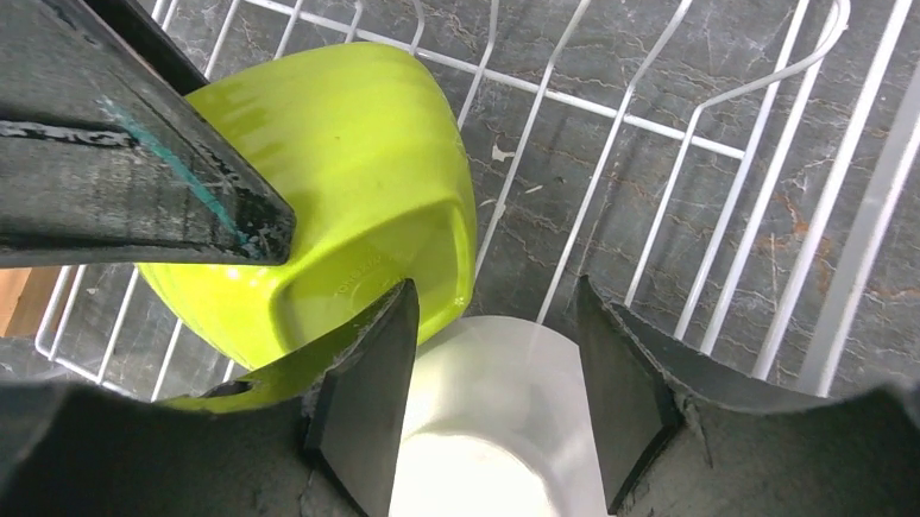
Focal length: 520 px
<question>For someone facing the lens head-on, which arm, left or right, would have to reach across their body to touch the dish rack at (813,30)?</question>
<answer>Right.</answer>
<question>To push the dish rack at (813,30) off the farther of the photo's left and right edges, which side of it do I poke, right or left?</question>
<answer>Right.</answer>
